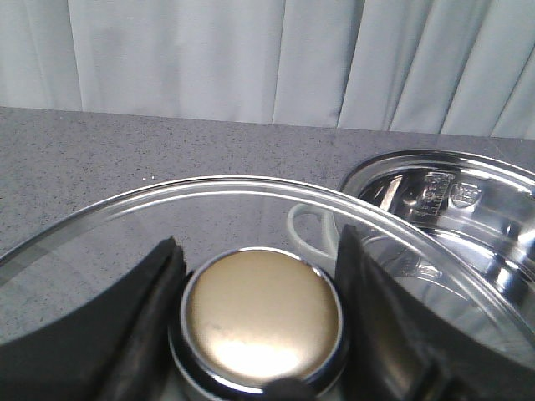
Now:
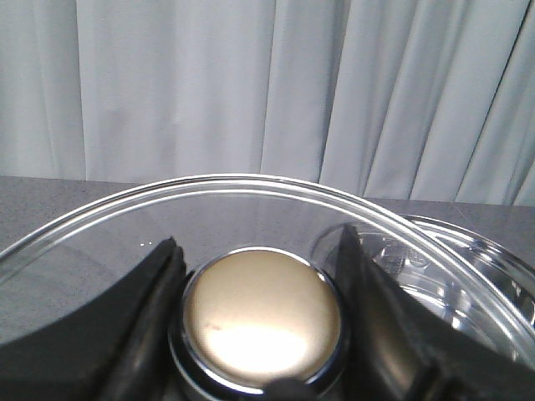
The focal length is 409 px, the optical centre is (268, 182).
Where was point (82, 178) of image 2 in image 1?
[78, 108]
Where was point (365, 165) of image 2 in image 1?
[393, 95]
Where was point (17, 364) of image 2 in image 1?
on the gripper
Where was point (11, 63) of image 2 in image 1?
out of view
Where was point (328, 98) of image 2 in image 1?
[355, 14]
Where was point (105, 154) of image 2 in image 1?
[102, 81]
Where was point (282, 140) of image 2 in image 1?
[300, 66]
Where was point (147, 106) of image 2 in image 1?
[145, 24]
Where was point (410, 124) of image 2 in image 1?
[449, 45]
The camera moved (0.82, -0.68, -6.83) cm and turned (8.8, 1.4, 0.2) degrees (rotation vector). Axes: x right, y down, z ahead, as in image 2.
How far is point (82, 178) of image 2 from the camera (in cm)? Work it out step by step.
Same point in image 1: (78, 108)
Lens distortion: small
With the camera's turn undone = (78, 108) rotated by (-8.8, -1.4, -0.2) degrees = (69, 172)
Shift in x = 69 - 82 = -13 px
Pixels from centre = 69 - 268 = -199 px
Depth = (focal length * move right - pixels from centre * move ahead) / shift = (409 * 0.82 - (-199) * (-6.83)) / (-13) = (335.38 - 1359.17) / (-13) = -1023.79 / (-13) = 78.8 cm
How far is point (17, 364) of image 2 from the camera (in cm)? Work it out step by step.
Same point in image 1: it moves with the camera, so can't triangulate
Depth by eye ≈ 6.2 cm
